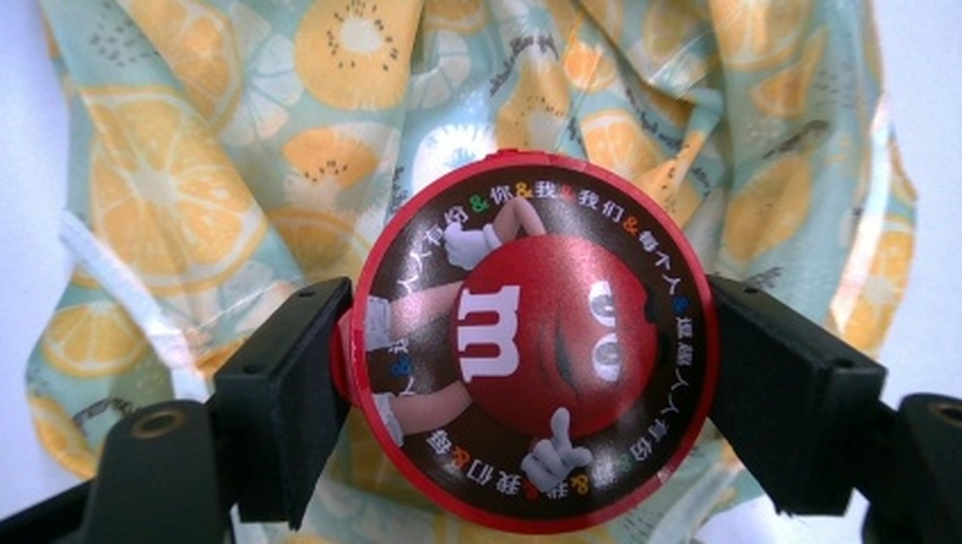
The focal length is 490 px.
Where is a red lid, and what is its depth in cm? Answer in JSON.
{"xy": [536, 334], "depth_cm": 8.2}
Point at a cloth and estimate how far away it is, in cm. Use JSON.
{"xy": [271, 114], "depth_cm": 15.6}
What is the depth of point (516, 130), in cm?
17.4
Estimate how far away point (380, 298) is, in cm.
8.1
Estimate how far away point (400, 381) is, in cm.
8.1
